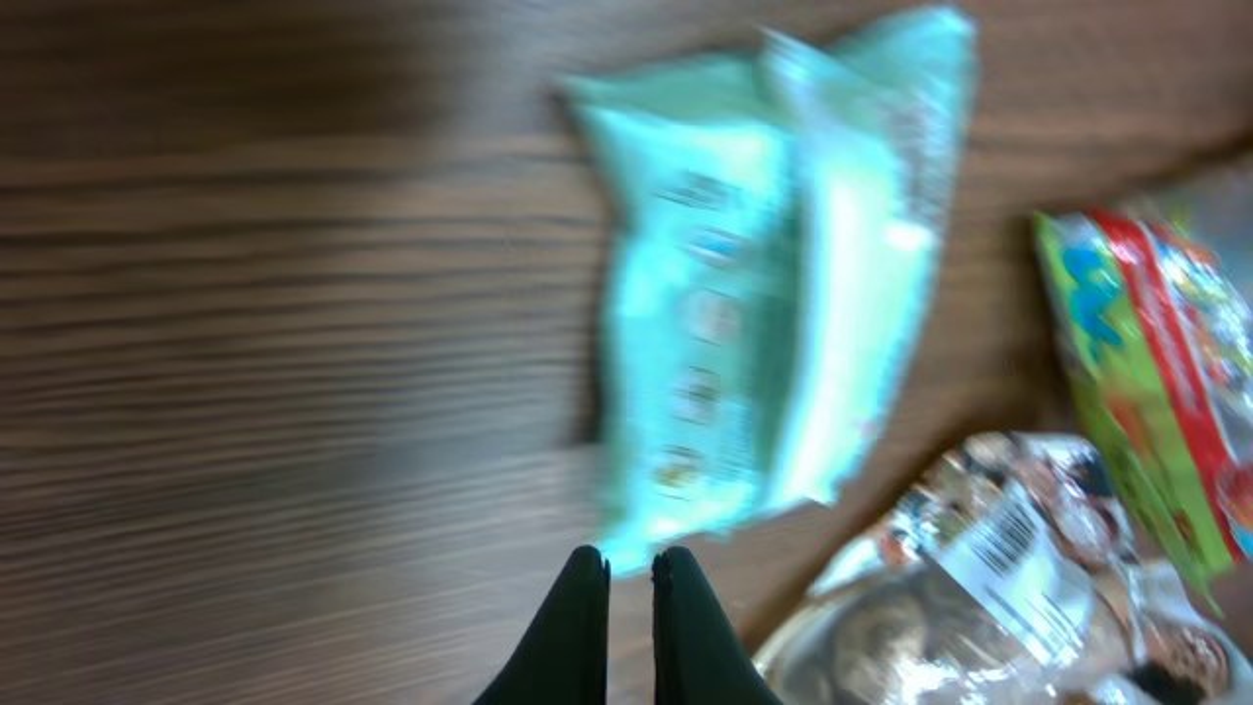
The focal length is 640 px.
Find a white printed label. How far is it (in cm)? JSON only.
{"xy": [1003, 561], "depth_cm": 21.1}
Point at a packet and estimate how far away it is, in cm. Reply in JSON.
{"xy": [989, 600], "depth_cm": 21.1}
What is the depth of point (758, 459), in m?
0.15
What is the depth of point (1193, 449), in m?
0.19
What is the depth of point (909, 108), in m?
0.14
